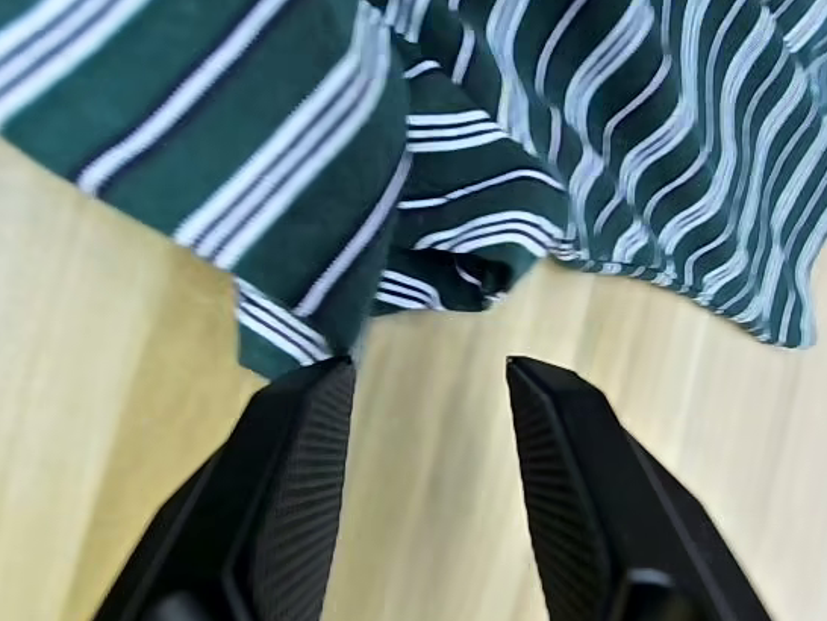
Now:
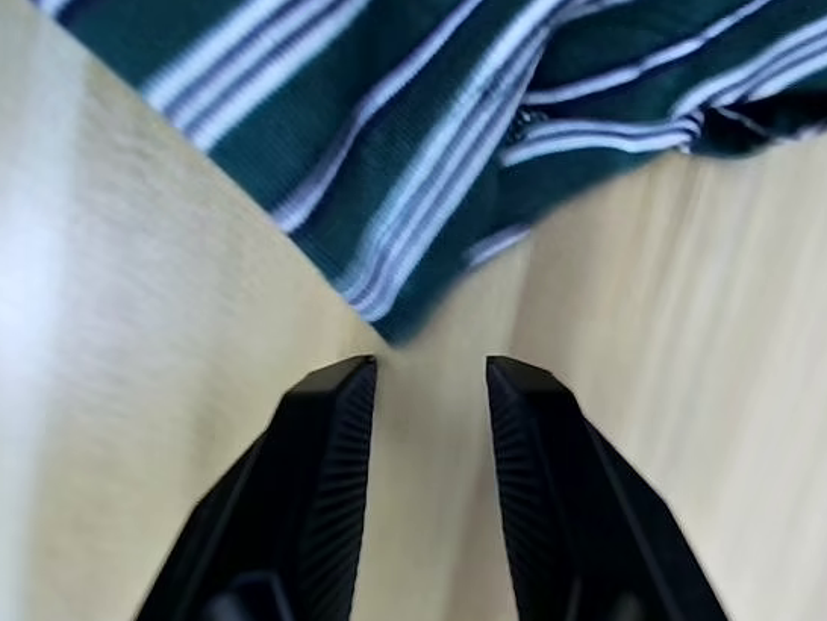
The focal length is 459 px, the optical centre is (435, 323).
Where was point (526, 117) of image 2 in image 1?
moved
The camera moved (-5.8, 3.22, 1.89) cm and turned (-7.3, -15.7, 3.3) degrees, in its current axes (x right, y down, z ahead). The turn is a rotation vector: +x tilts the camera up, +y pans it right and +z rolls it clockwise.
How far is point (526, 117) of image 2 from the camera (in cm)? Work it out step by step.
Same point in image 1: it moved, so can't triangulate
Estimated depth ~ 9.8 cm
